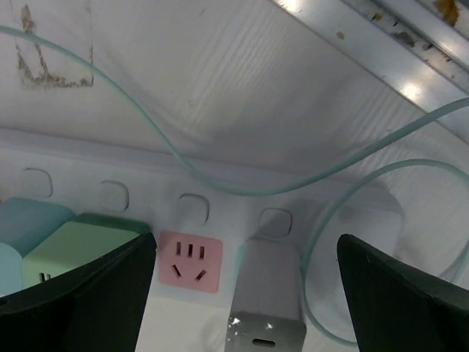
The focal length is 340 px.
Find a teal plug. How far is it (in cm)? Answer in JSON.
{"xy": [15, 227], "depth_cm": 14.8}
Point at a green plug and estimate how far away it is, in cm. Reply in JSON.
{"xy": [80, 245], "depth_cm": 14.6}
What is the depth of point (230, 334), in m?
0.122
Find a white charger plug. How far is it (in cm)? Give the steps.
Pixel: (269, 300)
Edges: (228, 319), (305, 329)
Size in pixels = √((305 - 228)² + (329 - 319)²) = 78 px
True size ≈ 2.8 cm
Depth = focal length × true size / size in pixels = 340 × 2.8 / 78 = 12.2 cm
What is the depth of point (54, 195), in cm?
17.2
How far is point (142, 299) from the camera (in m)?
0.133
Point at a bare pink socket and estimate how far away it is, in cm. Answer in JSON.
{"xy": [190, 260], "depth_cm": 17.6}
